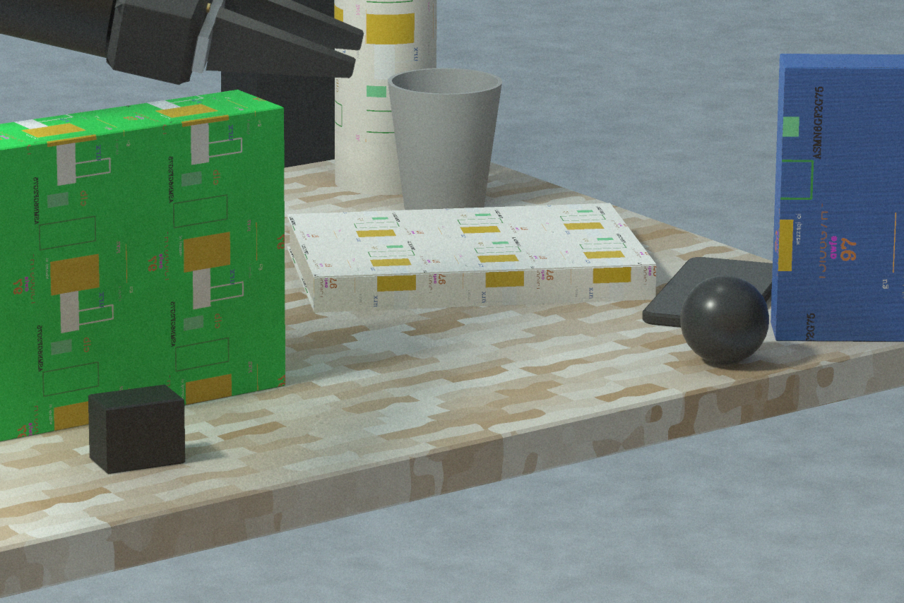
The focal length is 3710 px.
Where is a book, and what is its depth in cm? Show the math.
Location: (468, 258)
Opposite edges: (294, 263), (646, 251)
Apparent span = √((646 − 294)² + (263 − 251)²) = 352 px
Actual span ≈ 24.5 cm
Depth = focal length × actual span ÷ apparent span = 3710 × 24.5 ÷ 352 = 258.2 cm
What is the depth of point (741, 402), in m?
2.345
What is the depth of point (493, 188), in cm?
278.6
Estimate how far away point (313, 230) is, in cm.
257.9
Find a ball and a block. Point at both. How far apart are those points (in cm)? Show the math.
Ball: at (724, 319), depth ≈ 234.1 cm
Block: at (136, 428), depth ≈ 216.1 cm
Difference in the image plane ≈ 36.1 cm
Depth difference = 234.1 − 216.1 = 18.0 cm
Distance = √(difference in the image plane² + depth difference²) = √(36.1² + 18.0²) = 40.3 cm
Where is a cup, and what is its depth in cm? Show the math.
Location: (444, 135)
Opposite edges: (395, 140), (493, 136)
Apparent span = √((493 − 395)² + (140 − 136)²) = 98 px
Actual span ≈ 7.1 cm
Depth = focal length × actual span ÷ apparent span = 3710 × 7.1 ÷ 98 = 268.8 cm
